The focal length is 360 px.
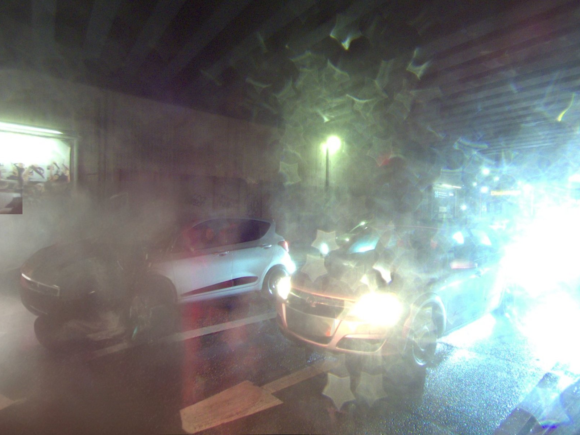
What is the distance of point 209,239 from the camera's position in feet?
19.6

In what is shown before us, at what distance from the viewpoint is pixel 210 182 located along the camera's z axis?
491 inches

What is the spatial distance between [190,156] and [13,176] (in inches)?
191

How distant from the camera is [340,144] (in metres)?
17.3

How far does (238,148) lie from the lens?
1327 cm

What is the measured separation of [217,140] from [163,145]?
2.02 metres

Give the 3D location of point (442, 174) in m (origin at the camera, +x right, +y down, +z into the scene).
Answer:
(10.49, -2.82, 24.87)

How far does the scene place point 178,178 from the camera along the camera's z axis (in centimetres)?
1170

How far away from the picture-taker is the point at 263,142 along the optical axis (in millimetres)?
14033

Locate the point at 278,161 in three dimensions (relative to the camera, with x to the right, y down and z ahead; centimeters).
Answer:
(-48, -218, 1457)

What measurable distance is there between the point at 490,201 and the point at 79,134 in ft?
66.7

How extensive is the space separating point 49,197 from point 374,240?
8413 mm

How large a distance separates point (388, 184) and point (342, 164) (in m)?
4.34

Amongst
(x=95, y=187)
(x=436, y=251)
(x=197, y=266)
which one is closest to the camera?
(x=436, y=251)

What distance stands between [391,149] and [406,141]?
1.80 m

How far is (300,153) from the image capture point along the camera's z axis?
15.5 metres

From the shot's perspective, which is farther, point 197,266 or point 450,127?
point 450,127

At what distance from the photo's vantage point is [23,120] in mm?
8817

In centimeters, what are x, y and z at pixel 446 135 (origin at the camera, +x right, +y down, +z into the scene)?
(773, -392, 1785)

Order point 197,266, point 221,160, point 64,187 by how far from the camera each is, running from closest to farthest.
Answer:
point 197,266, point 64,187, point 221,160

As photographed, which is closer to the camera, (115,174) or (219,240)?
(219,240)

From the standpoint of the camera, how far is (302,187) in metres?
15.6

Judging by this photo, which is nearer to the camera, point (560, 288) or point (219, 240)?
point (219, 240)
